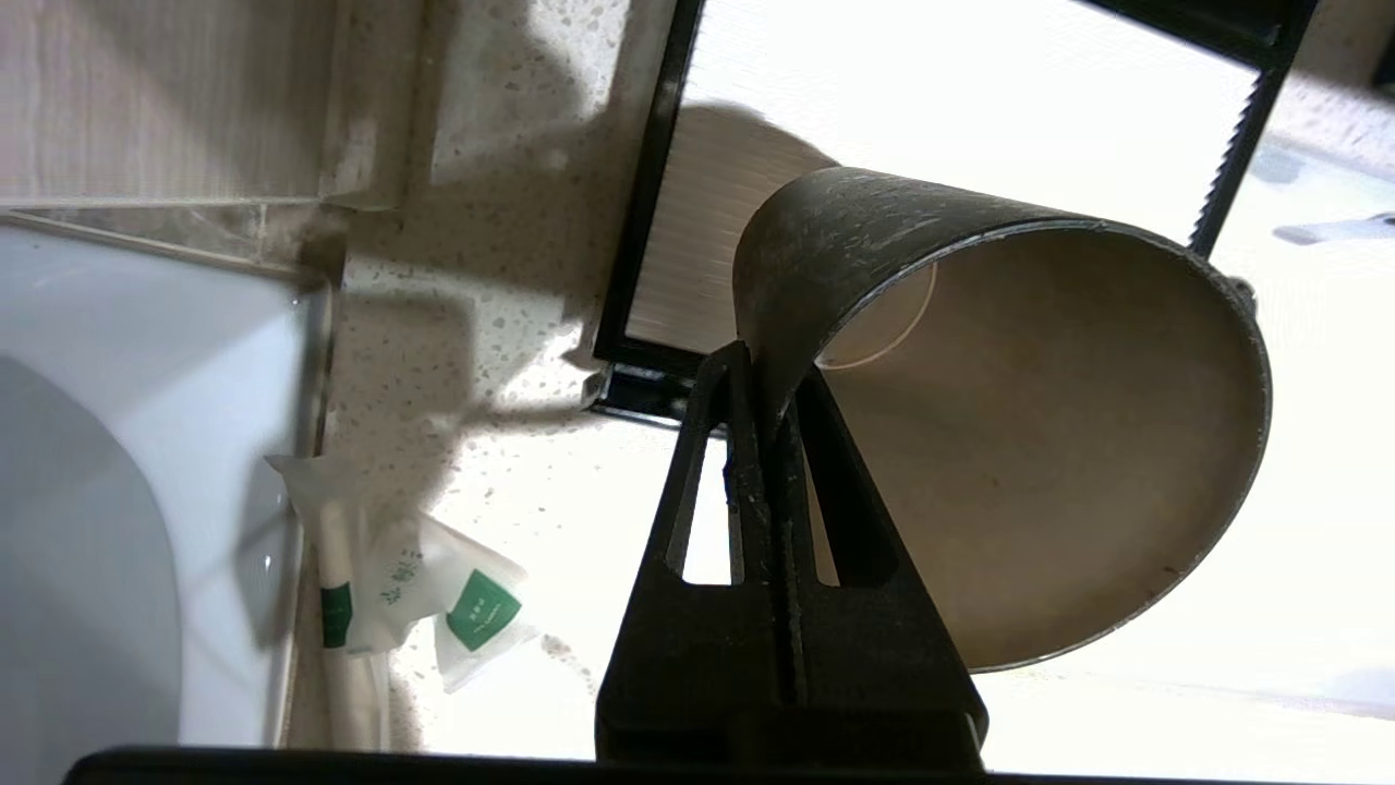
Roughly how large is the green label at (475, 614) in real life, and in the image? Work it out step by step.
True span ≈ 2.6 cm
Endpoints: (457, 636), (500, 586)
Apparent span = √((500 - 457)² + (636 - 586)²) = 66 px
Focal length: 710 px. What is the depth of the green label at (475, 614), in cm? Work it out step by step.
Depth = focal length × true span / apparent span = 710 × 2.6 / 66 = 28.0 cm
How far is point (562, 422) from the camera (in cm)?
31.5
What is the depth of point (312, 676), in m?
0.320
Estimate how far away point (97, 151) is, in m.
0.123
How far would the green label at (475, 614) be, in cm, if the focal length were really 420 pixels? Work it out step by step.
Depth = focal length × true span / apparent span = 420 × 2.6 / 66 = 16.5 cm
